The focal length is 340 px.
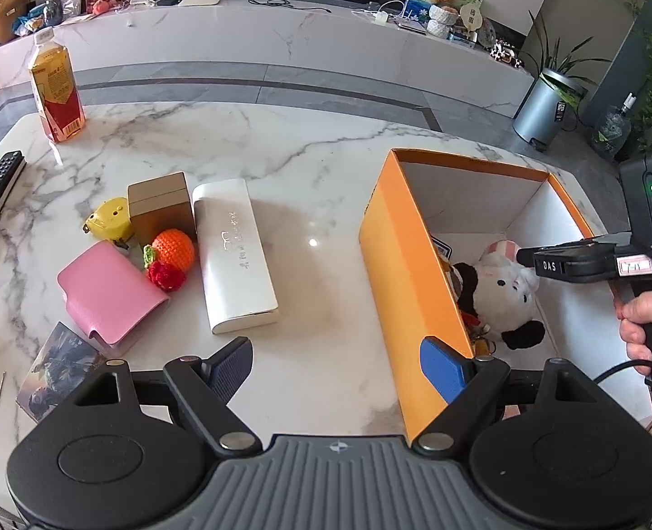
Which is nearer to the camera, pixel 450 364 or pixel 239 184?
pixel 450 364

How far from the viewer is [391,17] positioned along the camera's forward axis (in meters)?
1.34

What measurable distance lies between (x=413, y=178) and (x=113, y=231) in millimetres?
294

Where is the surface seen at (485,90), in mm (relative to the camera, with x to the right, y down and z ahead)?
(849, -940, 1501)

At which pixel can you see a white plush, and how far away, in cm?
[504,294], 25.3 cm

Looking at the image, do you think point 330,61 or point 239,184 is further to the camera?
point 330,61

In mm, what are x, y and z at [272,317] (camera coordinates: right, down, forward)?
(-44, 43, 273)

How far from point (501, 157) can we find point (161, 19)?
1.57 meters

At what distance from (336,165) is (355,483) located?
1.328 feet

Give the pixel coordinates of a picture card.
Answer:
[51,375]

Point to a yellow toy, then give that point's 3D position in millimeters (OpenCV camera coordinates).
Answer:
(106, 221), at (-222, -43, 289)

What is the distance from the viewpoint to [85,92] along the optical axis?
112.9 centimetres

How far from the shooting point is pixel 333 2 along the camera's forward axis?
1366 millimetres

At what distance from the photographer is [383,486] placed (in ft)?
0.16

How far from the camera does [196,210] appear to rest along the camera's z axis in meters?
0.31

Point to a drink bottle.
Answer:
[55, 90]

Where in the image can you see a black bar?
(545, 260)

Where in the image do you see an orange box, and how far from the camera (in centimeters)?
(405, 254), 24.6 centimeters

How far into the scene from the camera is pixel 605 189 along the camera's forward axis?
1.48 metres

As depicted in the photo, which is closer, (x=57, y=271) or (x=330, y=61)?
(x=57, y=271)

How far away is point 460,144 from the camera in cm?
51.9

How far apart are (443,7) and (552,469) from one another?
6.050 ft

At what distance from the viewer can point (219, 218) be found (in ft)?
0.99
